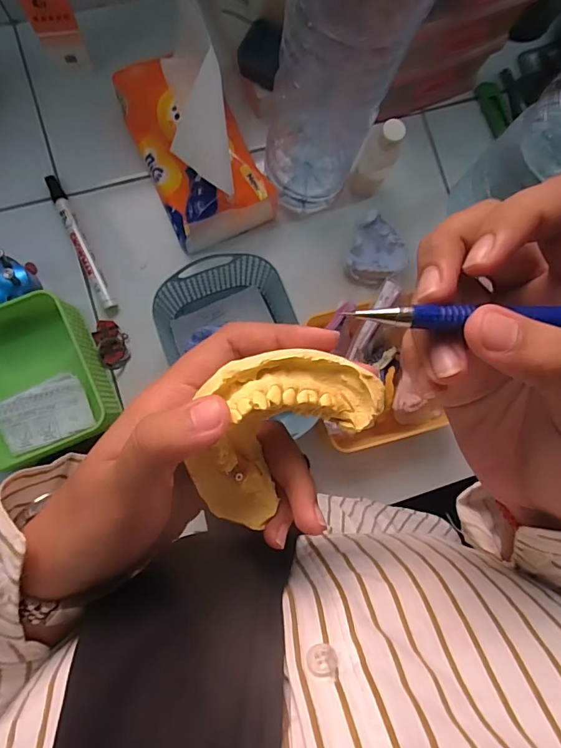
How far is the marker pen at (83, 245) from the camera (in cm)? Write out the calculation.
Edges: (49, 175), (112, 314)
True span parallel to the image plane: about 15.3 cm
Apparent span = sqrt((112 - 49)^2 + (314 - 175)^2) = 153 px
Focal length: about 470 px
Distance = focal length * true span / apparent span = 470 * 15.3 / 153 = 47.0 cm
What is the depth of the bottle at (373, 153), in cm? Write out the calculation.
Edges: (398, 119), (356, 198)
True span parallel to the image plane: about 8.8 cm
Apparent span = sqrt((398 - 356)^2 + (198 - 119)^2) = 89 px
Distance = focal length * true span / apparent span = 470 * 8.8 / 89 = 46.5 cm
